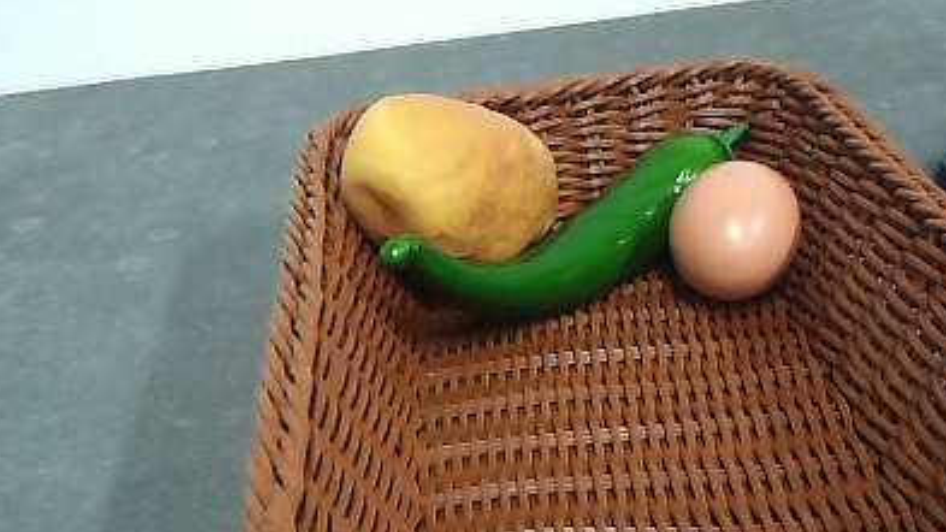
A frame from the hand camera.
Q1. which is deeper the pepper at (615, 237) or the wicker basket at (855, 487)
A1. The pepper.

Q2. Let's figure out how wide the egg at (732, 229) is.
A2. Approx. 41 millimetres.

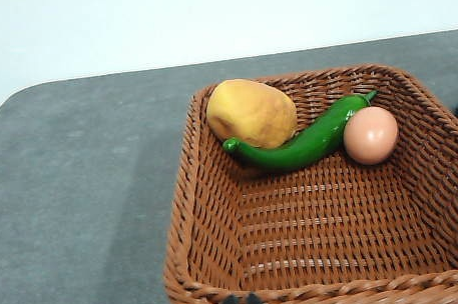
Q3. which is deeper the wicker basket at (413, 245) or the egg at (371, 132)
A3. The egg.

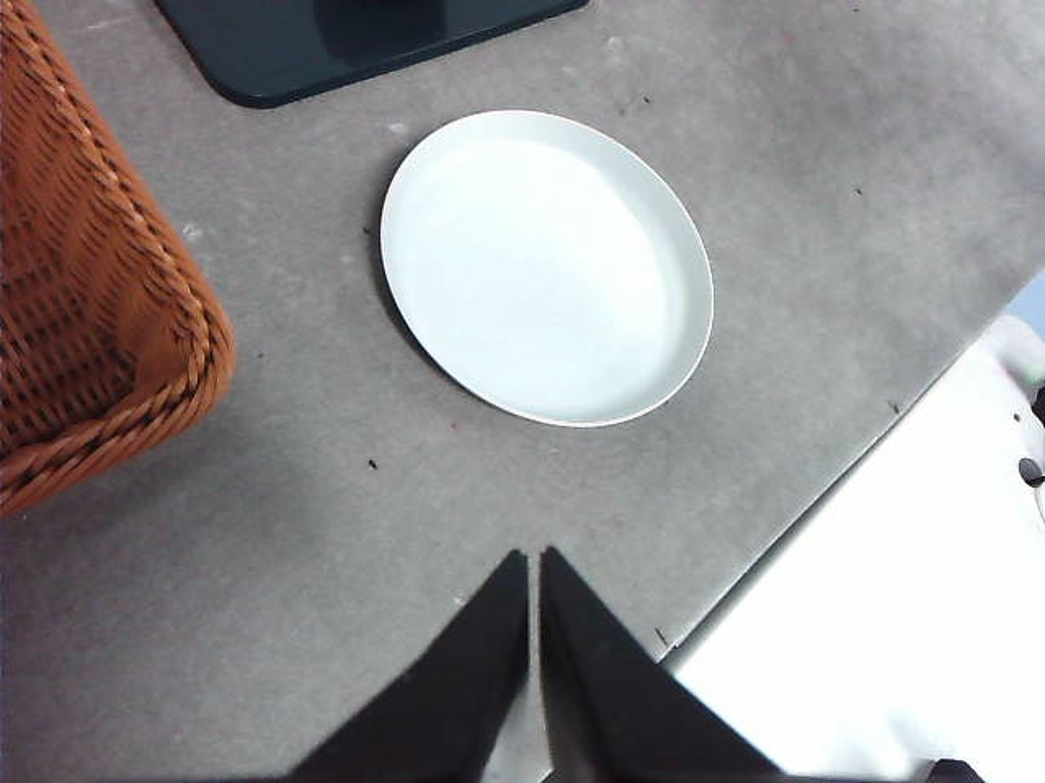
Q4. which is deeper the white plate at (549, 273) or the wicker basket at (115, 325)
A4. The white plate.

